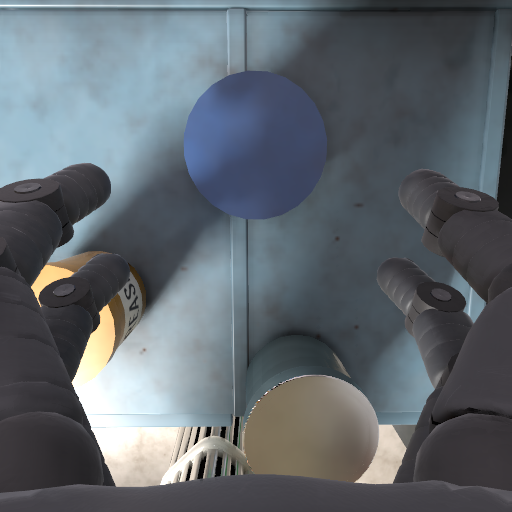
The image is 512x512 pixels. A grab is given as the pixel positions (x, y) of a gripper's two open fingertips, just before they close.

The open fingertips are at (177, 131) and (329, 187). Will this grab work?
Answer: Yes

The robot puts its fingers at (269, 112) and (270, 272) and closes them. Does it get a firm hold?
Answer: No

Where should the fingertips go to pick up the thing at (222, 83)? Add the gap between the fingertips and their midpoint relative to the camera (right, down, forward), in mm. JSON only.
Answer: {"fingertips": [[174, 147], [335, 160]], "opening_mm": 89, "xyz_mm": [0, -56, 196]}

